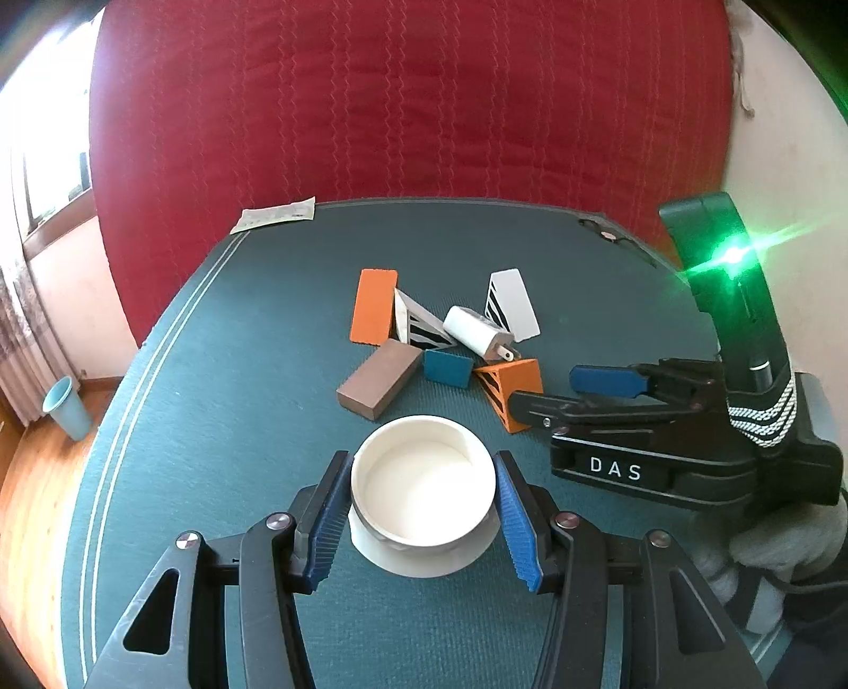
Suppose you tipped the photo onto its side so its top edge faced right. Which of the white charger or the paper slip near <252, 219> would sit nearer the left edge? the white charger
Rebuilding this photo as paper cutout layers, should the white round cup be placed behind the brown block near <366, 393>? no
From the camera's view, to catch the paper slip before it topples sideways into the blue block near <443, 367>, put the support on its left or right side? right
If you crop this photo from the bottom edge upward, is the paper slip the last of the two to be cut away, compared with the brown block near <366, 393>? yes
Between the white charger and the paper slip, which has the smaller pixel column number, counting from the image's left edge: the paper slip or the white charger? the paper slip
